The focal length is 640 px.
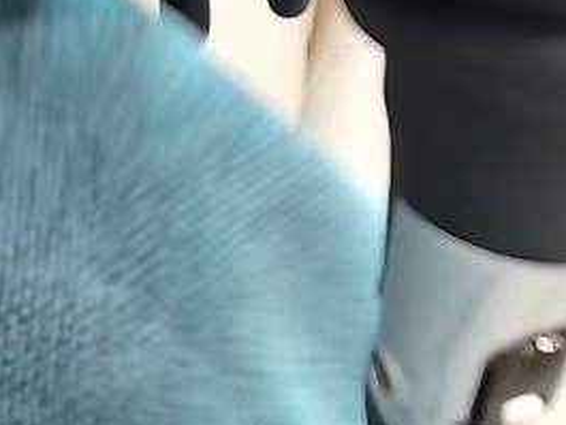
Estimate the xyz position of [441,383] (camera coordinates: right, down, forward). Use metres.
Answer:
(0.022, 0.024, 0.096)

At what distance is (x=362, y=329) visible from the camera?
136 mm

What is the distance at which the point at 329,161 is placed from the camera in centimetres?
13.6

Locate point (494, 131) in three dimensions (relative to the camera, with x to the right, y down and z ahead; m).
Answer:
(0.021, -0.008, 0.067)

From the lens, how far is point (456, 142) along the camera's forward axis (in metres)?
0.07

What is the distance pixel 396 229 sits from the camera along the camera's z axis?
8.8 cm

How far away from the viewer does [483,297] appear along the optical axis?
0.273 ft

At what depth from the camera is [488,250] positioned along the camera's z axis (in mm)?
79

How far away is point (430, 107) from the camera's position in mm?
69

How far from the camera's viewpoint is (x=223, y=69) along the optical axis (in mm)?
135

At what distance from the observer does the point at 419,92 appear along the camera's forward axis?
2.67 inches

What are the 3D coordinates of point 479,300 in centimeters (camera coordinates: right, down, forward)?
(2.4, 1.0, 8.4)
